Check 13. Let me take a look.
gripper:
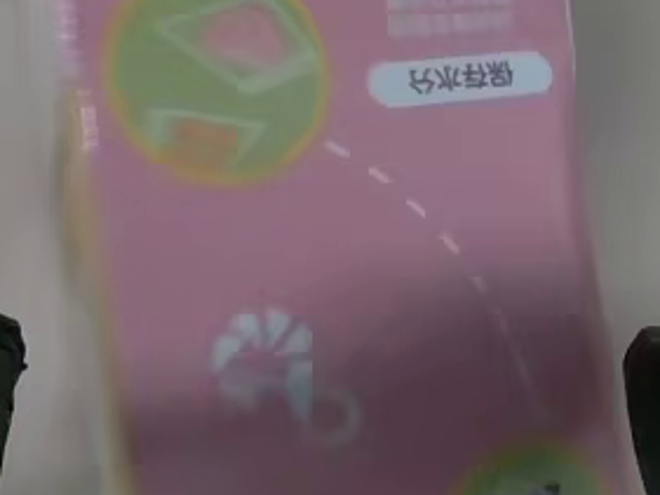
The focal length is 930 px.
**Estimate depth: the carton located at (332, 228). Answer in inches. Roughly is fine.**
4 in

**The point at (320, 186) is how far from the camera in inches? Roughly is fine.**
4 in

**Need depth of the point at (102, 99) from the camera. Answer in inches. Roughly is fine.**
3 in

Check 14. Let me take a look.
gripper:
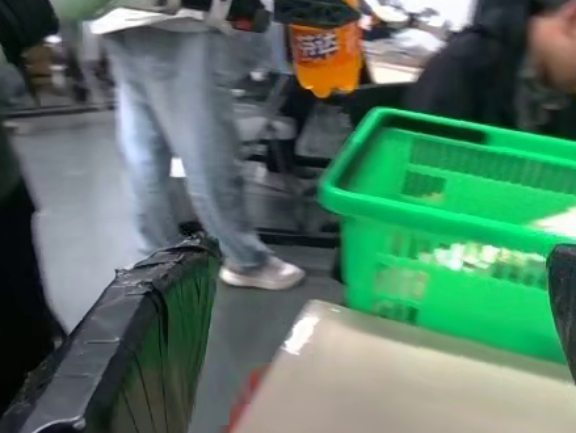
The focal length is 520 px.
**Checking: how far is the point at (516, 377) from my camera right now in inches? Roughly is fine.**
16 in

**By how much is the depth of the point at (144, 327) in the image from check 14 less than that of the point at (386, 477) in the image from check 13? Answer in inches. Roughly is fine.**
1 in

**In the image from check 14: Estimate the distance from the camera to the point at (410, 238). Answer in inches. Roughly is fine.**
18 in

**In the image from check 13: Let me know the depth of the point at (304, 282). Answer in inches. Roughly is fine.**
4 in

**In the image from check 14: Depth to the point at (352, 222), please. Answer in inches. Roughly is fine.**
19 in

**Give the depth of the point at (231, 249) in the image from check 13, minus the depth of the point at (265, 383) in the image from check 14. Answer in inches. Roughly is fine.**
-13 in

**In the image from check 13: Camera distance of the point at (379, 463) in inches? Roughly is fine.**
4 in

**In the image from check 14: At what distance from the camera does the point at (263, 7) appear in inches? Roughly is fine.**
17 in

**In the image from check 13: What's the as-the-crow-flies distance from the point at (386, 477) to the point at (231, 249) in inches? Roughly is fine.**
1 in

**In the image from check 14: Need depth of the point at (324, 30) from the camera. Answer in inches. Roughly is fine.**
18 in

